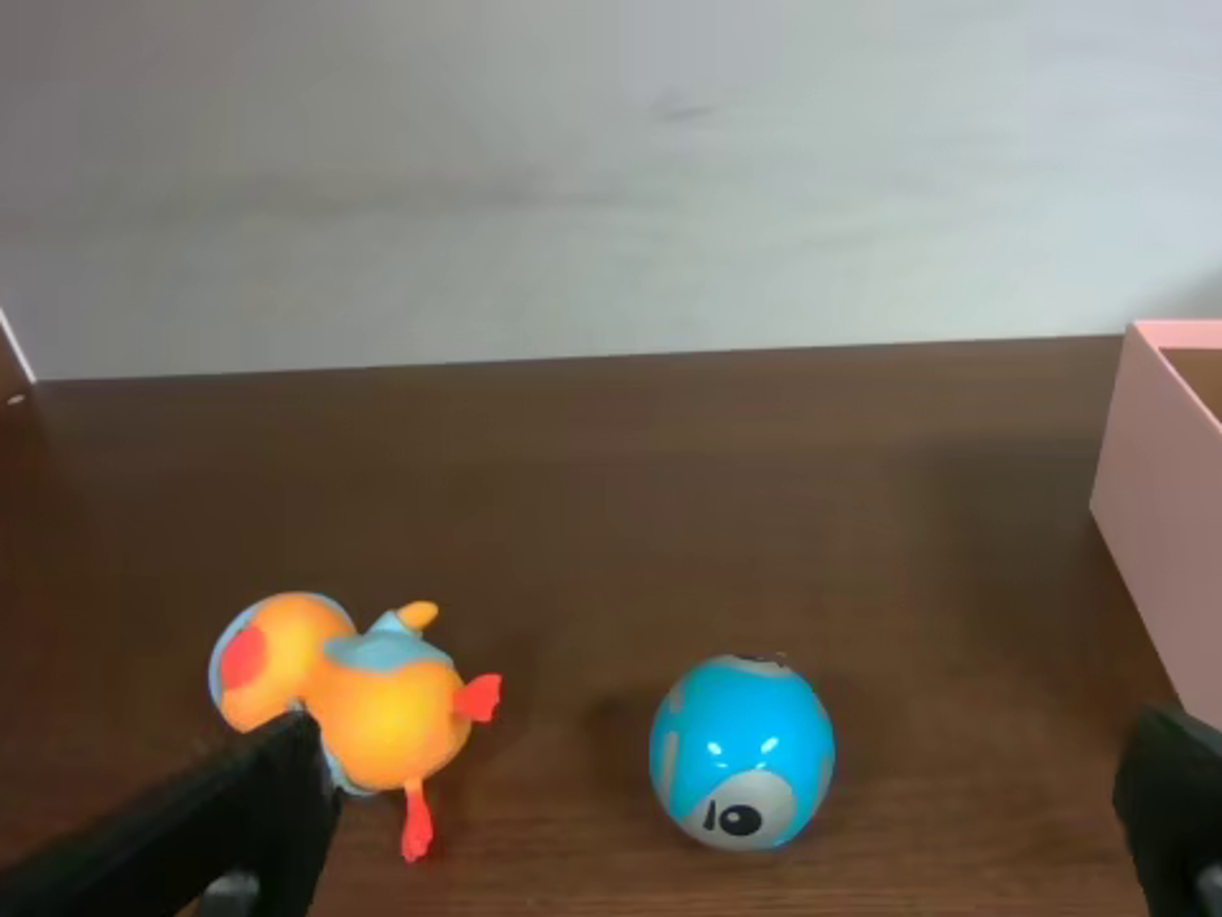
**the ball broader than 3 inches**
no

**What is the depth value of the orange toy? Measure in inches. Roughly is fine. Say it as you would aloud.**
eleven inches

